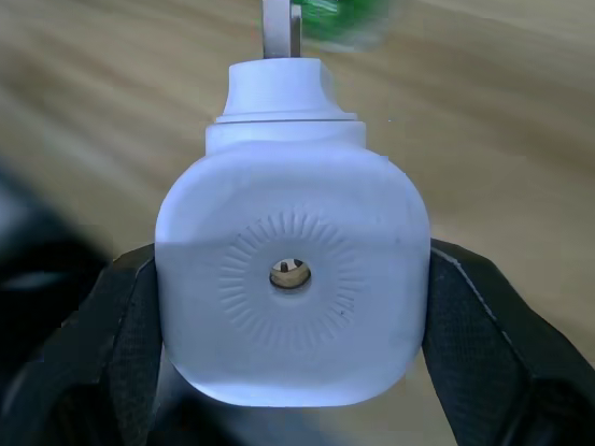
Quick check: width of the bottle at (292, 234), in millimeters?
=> 51 millimeters
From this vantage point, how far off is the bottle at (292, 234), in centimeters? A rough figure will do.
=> 8 centimeters
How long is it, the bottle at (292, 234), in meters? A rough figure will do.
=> 0.09 meters
